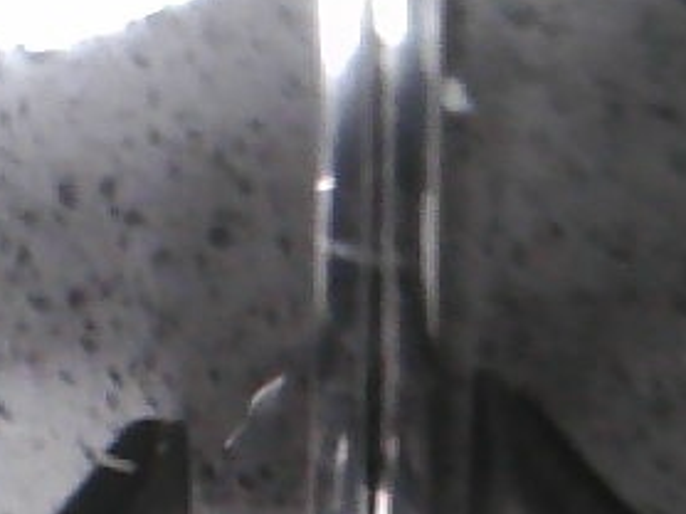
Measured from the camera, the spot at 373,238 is 12.0 cm away.
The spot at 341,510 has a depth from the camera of 13.4 cm.
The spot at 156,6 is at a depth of 11.1 cm.
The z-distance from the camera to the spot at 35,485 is 13.3 cm.
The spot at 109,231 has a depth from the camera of 12.1 cm.
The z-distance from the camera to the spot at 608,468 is 13.1 cm.
